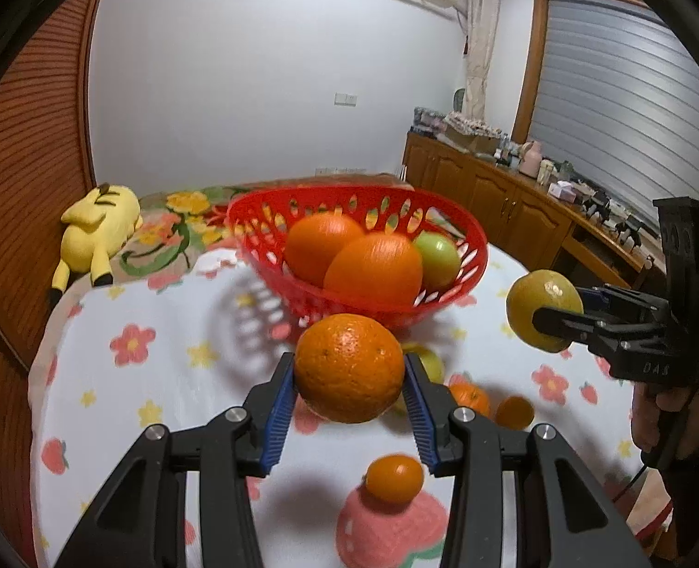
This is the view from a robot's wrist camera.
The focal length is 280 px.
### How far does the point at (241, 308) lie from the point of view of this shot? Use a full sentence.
In camera coordinates, the point at (241, 308) has a depth of 28cm.

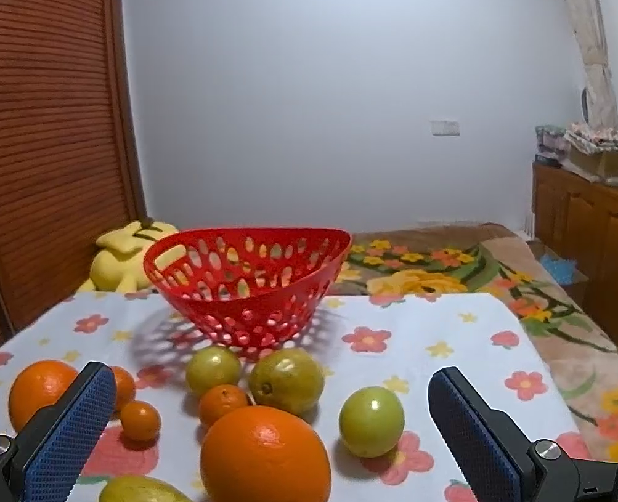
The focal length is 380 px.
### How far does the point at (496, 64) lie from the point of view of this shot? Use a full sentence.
In camera coordinates, the point at (496, 64) has a depth of 186cm.

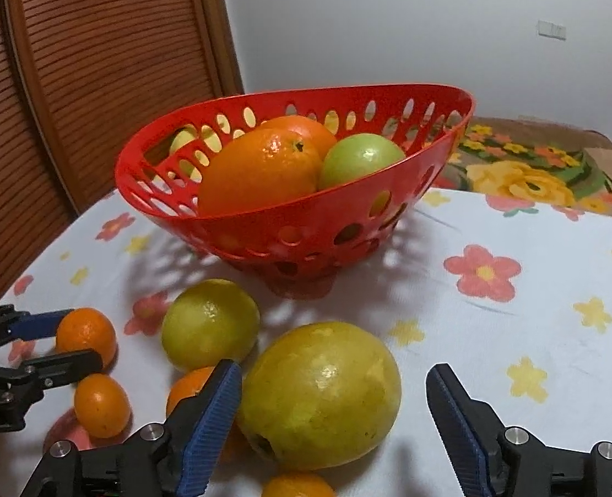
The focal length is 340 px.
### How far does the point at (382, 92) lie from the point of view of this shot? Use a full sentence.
In camera coordinates, the point at (382, 92) has a depth of 28cm.

